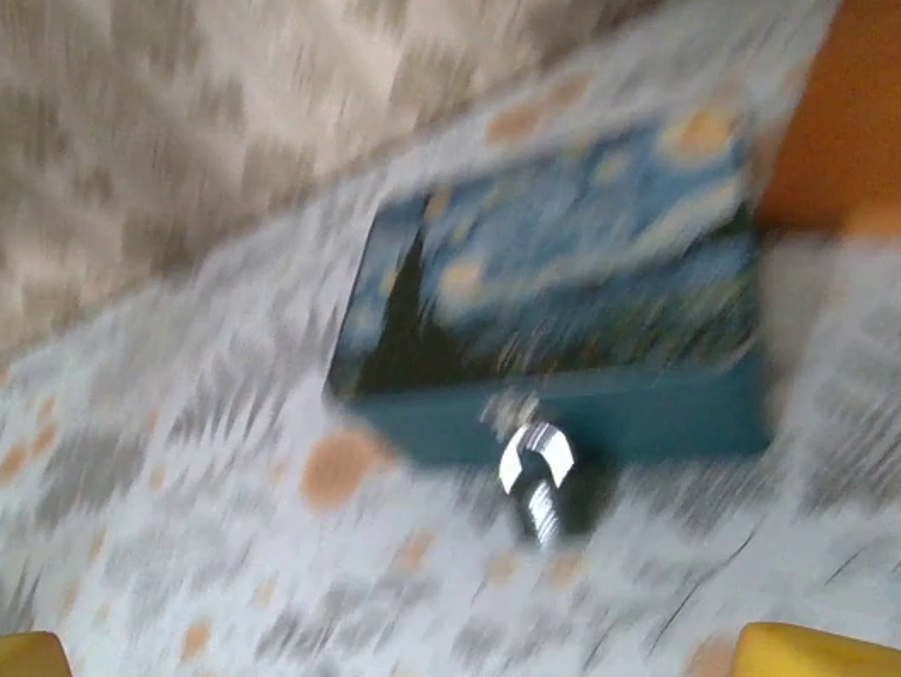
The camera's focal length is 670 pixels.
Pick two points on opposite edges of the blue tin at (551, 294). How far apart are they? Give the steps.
Actual size ≈ 17.4 cm
Endpoints: (348, 307), (756, 281)
Size in the image = √((756 - 348)² + (307 - 281)²) = 409 px
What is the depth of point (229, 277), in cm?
55.0
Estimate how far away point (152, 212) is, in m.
0.571
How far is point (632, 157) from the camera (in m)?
0.272
